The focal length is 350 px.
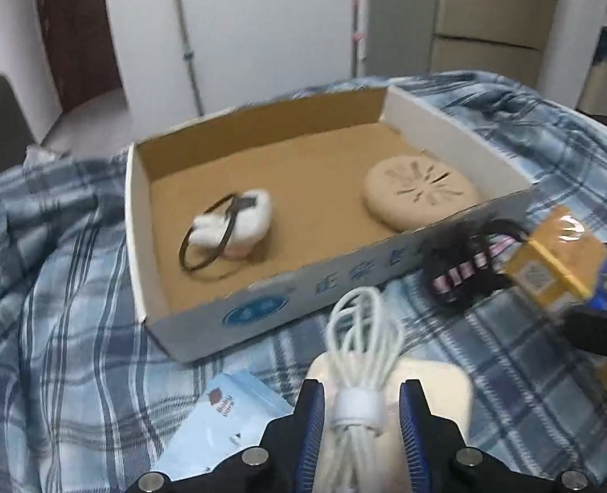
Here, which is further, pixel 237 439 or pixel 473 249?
pixel 473 249

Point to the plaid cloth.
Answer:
(19, 314)

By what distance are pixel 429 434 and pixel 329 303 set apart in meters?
0.099

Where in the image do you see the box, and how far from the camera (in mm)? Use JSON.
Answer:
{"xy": [305, 308], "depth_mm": 169}

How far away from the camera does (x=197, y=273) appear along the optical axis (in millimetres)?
201

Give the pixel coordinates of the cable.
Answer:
[359, 400]

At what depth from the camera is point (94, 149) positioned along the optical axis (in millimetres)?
2206

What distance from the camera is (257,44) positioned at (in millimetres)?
1153

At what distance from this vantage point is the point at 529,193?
0.631 feet

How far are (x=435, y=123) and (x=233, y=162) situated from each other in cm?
17.1

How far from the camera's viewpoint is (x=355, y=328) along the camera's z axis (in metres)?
0.146

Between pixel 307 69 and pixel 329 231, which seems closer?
pixel 329 231

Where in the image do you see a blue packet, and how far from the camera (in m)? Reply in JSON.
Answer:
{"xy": [225, 423], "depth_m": 0.113}

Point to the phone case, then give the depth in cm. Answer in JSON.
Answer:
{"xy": [390, 485], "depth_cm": 10.1}

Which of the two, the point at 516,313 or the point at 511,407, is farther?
the point at 516,313

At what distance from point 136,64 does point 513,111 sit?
1.218 m

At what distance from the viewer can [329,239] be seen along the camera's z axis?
0.216 metres

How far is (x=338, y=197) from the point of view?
0.245 m

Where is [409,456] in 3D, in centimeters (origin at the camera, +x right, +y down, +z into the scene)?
(2.9, 6.1, 8.5)

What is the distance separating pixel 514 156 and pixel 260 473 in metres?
0.335

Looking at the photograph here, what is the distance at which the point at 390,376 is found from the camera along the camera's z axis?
0.134m

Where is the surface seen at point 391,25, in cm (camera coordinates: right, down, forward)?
(27.1, -80.9, 105.5)
